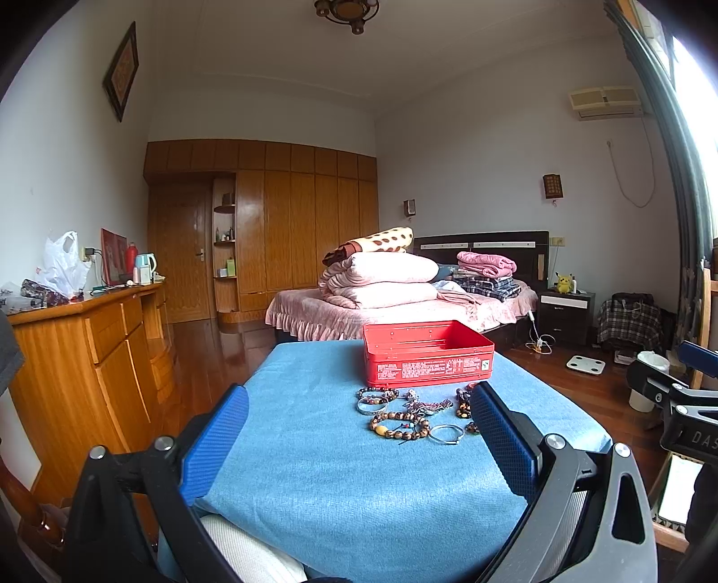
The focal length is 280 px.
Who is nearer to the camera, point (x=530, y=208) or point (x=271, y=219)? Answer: Point (x=530, y=208) is closest.
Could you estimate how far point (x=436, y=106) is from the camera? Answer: Estimated at 3.06 m.
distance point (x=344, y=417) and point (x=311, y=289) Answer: 2.07 m or so.
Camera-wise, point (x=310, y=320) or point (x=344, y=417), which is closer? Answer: Should be point (x=344, y=417).
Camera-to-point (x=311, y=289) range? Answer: That's 2.40 m.
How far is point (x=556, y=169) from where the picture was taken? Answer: Its depth is about 1.98 m.
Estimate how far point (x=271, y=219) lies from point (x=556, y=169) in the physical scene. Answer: About 3.53 m apart.
